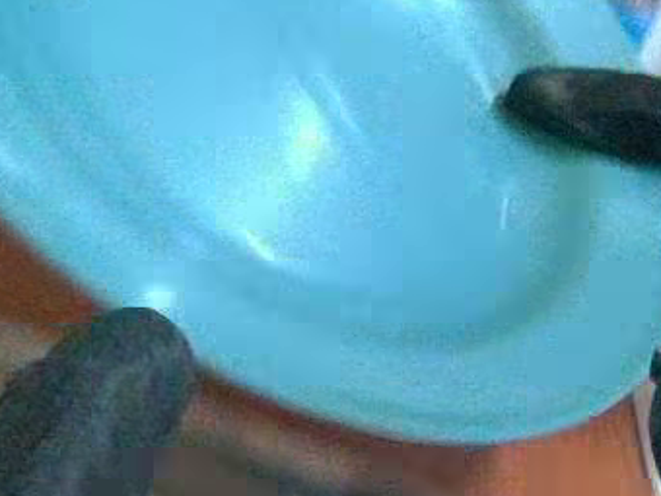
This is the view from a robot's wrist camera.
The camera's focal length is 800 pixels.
i need the depth for point 541,341 Answer: 194 millimeters.
Report the point-to-point distance between point 226,267 and the teal plate at 243,117. Answer: 48 millimeters.
How far away from the viewer does the teal plate at 243,117 sit? Answer: 199 millimeters.
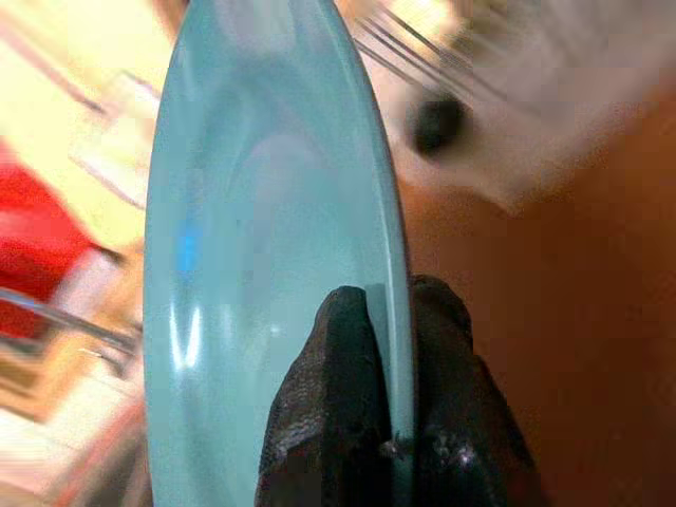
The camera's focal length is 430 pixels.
i need the depth for the teal plate at 265,244 Answer: 161 millimeters.
Report the point-to-point distance between the teal plate at 265,244 and point 345,53. Answer: 99 millimeters.
How far away from the viewer does point 161,186 sit? Answer: 211 millimeters.
